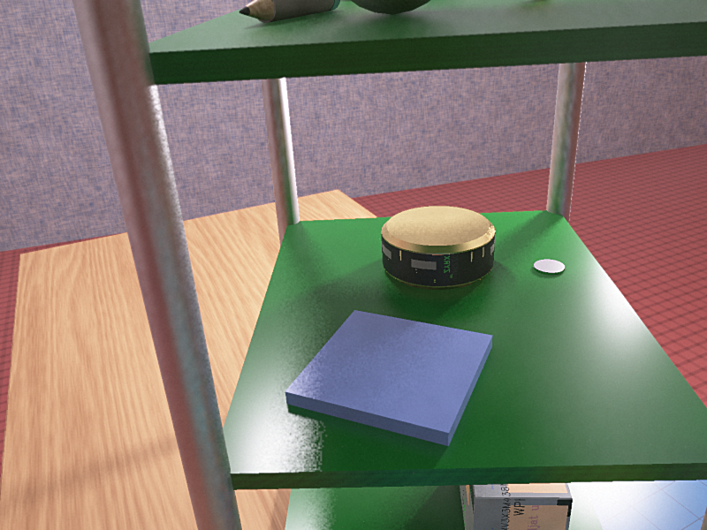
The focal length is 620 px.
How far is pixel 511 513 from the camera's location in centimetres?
41.6

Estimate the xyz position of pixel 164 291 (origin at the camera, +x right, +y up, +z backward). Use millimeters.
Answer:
(-73, -10, -239)

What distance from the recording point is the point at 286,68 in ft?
0.690

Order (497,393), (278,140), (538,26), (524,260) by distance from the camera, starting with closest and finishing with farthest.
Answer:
(538,26)
(497,393)
(524,260)
(278,140)

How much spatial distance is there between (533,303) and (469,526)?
0.171 metres

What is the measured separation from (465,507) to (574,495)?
0.102 meters

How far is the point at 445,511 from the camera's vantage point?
0.505 metres

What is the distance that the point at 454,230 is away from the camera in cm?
45.2

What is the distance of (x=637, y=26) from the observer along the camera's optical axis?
0.662 feet

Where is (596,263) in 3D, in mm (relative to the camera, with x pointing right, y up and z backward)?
(185, 1, -467)

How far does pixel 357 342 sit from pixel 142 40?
0.221 metres

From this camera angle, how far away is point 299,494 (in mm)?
529

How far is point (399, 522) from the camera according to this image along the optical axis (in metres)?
0.497

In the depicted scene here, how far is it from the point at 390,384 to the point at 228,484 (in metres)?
0.098

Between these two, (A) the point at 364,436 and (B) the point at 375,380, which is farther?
(B) the point at 375,380

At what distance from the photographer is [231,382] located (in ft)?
2.293

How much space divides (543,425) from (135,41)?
0.253 m

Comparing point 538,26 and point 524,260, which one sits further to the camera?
point 524,260

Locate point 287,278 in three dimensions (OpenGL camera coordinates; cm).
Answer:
(-5.1, -1.1, -47.4)

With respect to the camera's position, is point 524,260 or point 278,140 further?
point 278,140

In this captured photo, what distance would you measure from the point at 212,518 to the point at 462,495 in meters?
0.267

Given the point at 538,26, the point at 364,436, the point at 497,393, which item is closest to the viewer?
the point at 538,26

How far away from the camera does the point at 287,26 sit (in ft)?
0.890
